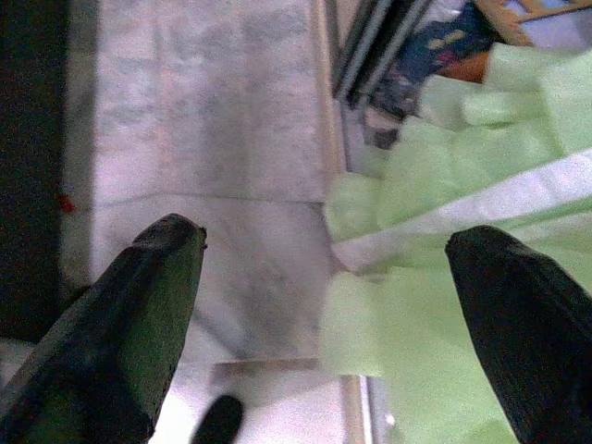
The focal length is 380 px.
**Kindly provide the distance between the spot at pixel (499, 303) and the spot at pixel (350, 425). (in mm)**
606

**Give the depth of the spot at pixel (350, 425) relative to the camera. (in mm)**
593

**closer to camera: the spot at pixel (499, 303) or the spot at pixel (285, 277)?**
spot at pixel (499, 303)

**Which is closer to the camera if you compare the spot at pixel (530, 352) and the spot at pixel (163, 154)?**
spot at pixel (530, 352)

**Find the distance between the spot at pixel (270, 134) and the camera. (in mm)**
715

